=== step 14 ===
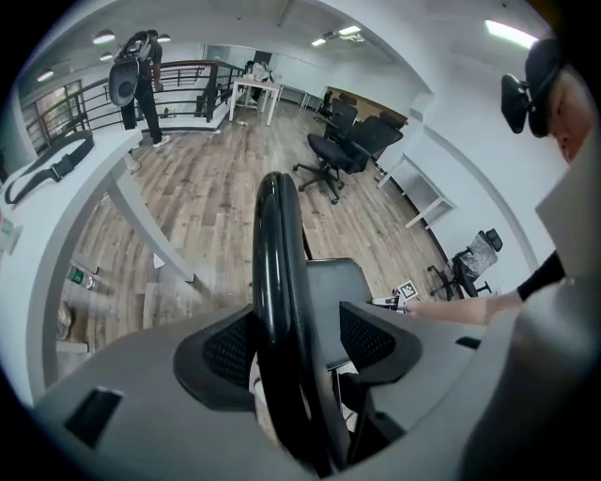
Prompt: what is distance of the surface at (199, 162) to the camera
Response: About 1.18 metres

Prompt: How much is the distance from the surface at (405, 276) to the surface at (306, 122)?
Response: About 4.29 metres

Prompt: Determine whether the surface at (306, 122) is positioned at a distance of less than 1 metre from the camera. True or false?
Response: False

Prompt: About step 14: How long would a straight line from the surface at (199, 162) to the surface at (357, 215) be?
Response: About 1.81 metres

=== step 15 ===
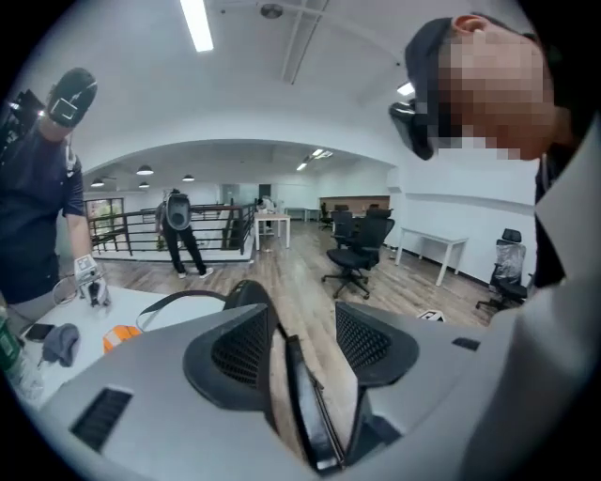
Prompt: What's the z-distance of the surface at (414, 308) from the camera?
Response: About 1.27 metres

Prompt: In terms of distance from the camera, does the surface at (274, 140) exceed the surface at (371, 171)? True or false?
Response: False

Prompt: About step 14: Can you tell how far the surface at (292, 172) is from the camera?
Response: About 1.58 metres

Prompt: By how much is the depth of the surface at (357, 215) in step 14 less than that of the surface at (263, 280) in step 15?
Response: 0.39 metres

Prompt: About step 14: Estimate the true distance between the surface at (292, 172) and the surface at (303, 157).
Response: About 0.54 metres

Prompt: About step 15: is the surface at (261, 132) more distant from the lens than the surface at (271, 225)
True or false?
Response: False

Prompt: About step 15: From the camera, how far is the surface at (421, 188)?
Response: About 2.50 metres

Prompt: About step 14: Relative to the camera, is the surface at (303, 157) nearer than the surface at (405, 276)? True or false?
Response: False

